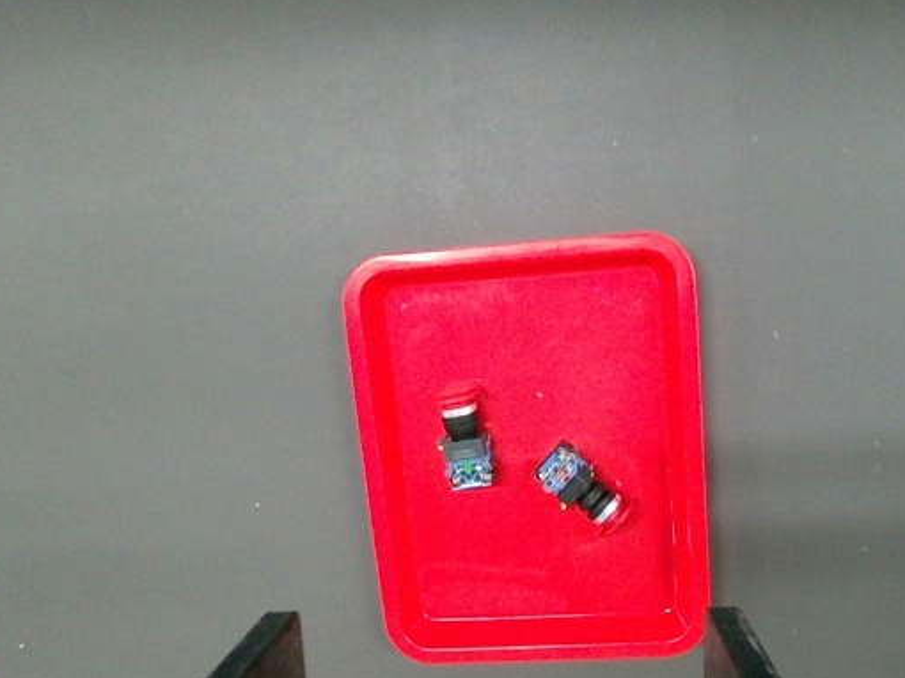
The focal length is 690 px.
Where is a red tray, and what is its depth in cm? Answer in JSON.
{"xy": [574, 332], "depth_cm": 53.7}
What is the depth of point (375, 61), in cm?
51.6
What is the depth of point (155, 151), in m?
0.541
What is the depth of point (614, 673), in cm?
58.4
